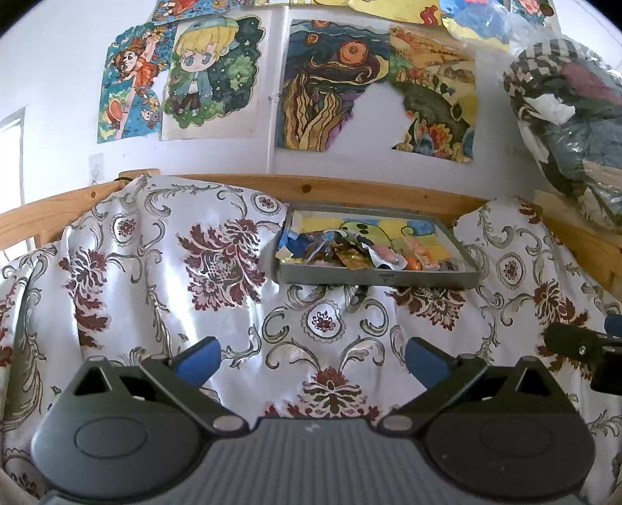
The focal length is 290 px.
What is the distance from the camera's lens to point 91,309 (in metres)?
0.275

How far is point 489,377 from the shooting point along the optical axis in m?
0.077

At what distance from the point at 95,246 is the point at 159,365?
0.372 meters

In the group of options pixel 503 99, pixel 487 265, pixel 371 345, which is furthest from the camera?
pixel 503 99

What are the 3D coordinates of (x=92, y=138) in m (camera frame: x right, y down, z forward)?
(-0.671, -0.398, 0.612)

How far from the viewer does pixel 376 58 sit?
22.59 inches

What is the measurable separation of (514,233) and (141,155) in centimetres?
92.2

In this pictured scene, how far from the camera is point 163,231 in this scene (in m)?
0.391

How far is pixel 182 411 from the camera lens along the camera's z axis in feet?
0.207

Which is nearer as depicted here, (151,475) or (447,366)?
(151,475)

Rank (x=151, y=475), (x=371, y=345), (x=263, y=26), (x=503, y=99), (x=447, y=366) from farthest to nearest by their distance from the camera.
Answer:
(x=503, y=99)
(x=263, y=26)
(x=371, y=345)
(x=447, y=366)
(x=151, y=475)

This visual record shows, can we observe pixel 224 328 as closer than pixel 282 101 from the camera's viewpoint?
Yes

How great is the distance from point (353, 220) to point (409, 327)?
32.2 centimetres

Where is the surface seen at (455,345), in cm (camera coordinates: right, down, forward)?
(20.7, 11.1, 37.7)

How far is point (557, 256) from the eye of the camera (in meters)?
0.409

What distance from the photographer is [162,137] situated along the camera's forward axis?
0.631 meters

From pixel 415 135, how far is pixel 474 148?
0.601 ft

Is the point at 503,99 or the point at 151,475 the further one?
the point at 503,99

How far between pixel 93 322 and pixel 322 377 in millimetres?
288

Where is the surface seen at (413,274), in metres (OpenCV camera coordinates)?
(0.159, 0.008, 0.443)

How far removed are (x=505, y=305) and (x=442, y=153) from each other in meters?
0.445

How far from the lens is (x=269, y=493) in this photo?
0.038 metres

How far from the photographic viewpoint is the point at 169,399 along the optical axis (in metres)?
0.068
